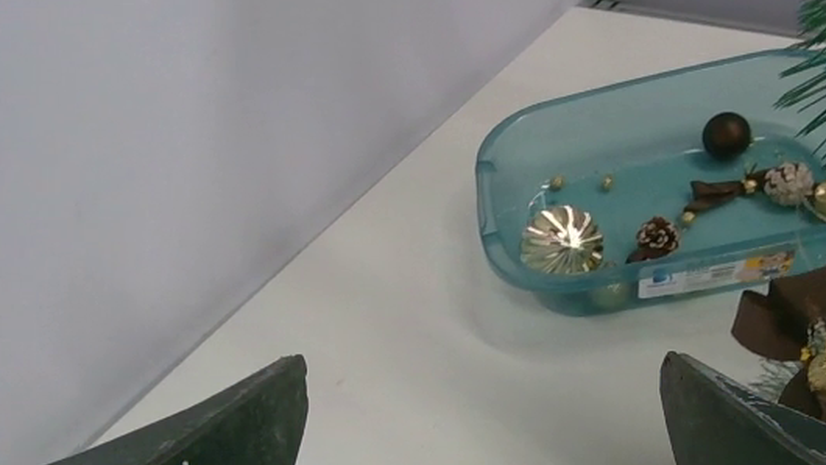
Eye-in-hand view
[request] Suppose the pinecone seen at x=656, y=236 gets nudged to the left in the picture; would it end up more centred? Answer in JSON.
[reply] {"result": "yes"}
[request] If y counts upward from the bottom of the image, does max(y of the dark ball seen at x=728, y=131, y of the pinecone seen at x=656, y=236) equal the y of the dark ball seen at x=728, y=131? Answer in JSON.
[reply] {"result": "yes"}
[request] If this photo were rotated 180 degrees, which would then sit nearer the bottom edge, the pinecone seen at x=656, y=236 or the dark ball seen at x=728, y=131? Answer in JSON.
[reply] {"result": "the dark ball"}
